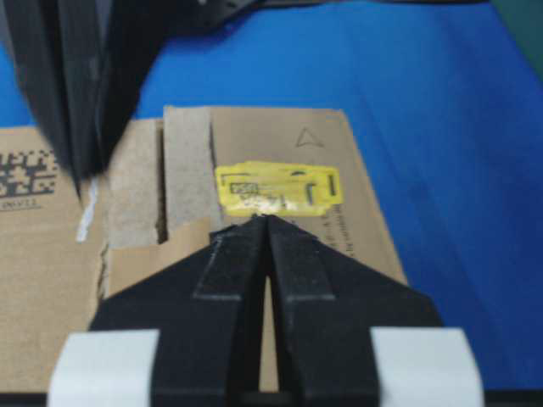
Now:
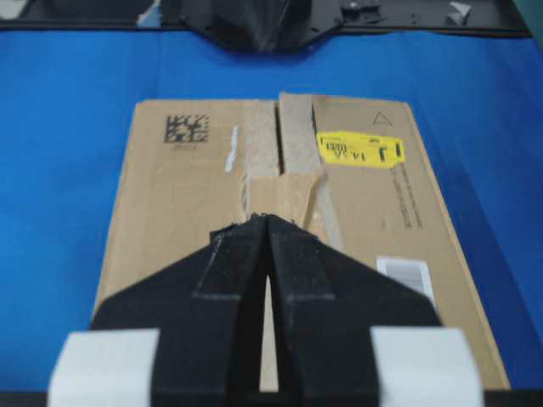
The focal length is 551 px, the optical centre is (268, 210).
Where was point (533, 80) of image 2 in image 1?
[495, 55]
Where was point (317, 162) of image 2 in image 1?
[216, 215]
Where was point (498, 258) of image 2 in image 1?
[472, 301]
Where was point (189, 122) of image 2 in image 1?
[30, 162]
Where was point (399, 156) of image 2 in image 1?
[333, 195]
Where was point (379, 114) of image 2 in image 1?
[304, 130]
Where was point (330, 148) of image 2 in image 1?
[235, 191]
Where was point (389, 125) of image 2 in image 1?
[318, 146]
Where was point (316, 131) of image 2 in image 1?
[214, 165]
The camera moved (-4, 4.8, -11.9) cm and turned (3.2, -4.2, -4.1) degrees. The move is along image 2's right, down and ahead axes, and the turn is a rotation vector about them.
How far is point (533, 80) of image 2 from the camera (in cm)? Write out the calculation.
In image 1: (495, 55)
Lens distortion: small
Corrected for the turn = (495, 55) rotated by (-3.2, 4.2, 4.1) degrees = (550, 101)
Disparity in y = 101 - 80 = 21 px
Pixels from centre = 101 - 210 = -109 px
Depth = (focal length * move down - pixels from centre * move ahead) / disparity = (551 * 4.8 - (-109) * (-11.9)) / 21 = (2644.8 - 1297.1) / 21 = 1347.7 / 21 = 64.2 cm
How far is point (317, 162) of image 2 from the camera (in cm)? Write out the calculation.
In image 1: (216, 215)
Lens distortion: small
Corrected for the turn = (216, 215) rotated by (-3.2, 4.2, 4.1) degrees = (255, 243)
Disparity in y = 243 - 162 = 81 px
Pixels from centre = 243 - 210 = 33 px
Depth = (focal length * move down - pixels from centre * move ahead) / disparity = (551 * 4.8 - 33 * (-11.9)) / 81 = (2644.8 - (-392.7)) / 81 = 3037.5 / 81 = 37.5 cm
